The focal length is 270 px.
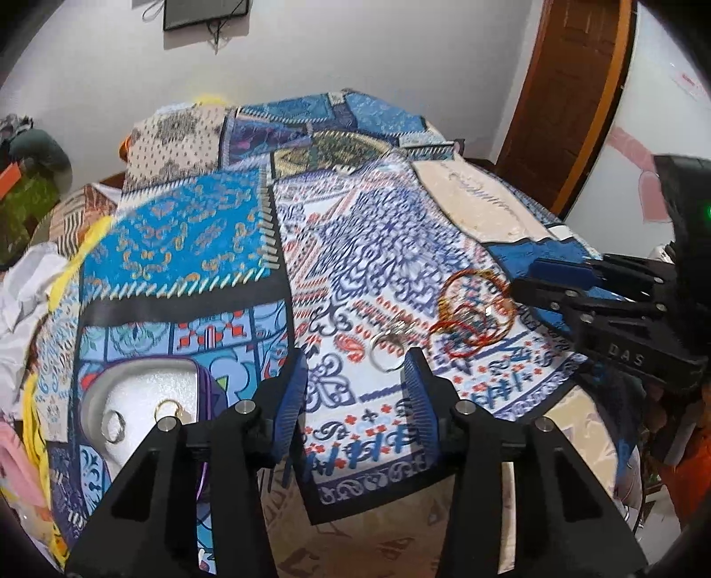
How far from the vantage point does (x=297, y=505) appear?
0.081 meters

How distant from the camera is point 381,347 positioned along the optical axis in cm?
14.2

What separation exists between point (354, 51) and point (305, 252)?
1.447 meters

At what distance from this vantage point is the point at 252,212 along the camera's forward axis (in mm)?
256

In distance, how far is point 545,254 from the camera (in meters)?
0.228

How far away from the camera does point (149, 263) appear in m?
0.199

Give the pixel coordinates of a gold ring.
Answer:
(169, 407)

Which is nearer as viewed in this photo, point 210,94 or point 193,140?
point 193,140

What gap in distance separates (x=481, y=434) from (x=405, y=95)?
5.787ft

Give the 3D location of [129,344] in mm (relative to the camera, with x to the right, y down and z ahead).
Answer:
(-172, 44, 151)

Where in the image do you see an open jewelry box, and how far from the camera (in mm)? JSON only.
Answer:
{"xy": [133, 378], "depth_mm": 120}

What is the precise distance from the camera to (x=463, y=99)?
145.4 cm

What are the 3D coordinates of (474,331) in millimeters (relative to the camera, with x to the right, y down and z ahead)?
(71, 27, 152)

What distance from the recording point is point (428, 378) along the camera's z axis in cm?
9.6

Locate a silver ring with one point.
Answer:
[387, 354]

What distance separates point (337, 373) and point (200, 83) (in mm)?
1461

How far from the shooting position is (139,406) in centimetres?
11.0

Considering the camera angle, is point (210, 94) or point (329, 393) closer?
point (329, 393)

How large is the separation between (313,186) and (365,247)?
0.148 m

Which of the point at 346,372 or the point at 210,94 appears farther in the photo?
the point at 210,94

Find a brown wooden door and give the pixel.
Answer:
[573, 89]

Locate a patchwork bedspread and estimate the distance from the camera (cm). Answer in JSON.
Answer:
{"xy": [187, 249], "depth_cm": 22.0}
